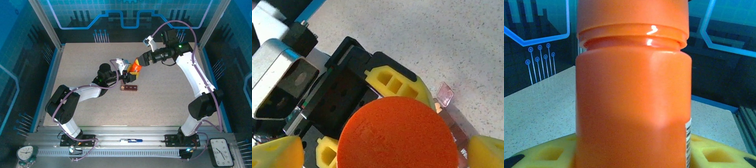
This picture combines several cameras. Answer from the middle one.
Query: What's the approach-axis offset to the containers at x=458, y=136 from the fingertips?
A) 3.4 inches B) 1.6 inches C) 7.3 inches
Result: C
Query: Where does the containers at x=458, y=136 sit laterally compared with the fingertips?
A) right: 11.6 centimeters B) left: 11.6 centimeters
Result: A
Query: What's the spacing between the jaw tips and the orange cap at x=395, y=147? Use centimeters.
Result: 1.0 centimeters.
